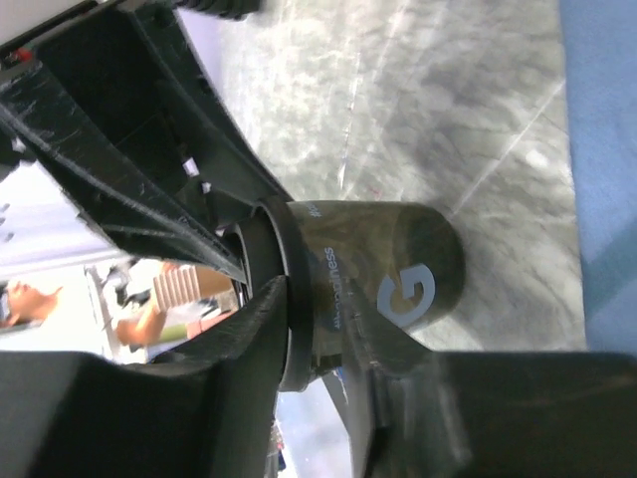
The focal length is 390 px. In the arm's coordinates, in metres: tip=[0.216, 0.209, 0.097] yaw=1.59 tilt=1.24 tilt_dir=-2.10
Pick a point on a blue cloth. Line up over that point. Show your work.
Blue cloth: at (598, 27)
Where the gripper would land: (312, 285)
Error right in the image ≈ 0.038 m
Error up in the image ≈ 0.087 m
Image right, in the arm's axes = (cos(yaw), sin(yaw)) = (cos(1.59), sin(1.59)) = (-0.019, 1.000)
Image up, in the arm's axes = (-sin(yaw), cos(yaw)) = (-1.000, -0.019)
Move = error right × image right + error up × image up = 0.038 × (-0.019, 1.000) + 0.087 × (-1.000, -0.019) = (-0.088, 0.036) m
Goal = tip + move = (0.216, 0.209) + (-0.088, 0.036) = (0.128, 0.245) m
Length of the move = √((-0.088)² + 0.036²) = 0.095 m
Lined up already (within 0.02 m)? 0.095 ≥ 0.02, so no
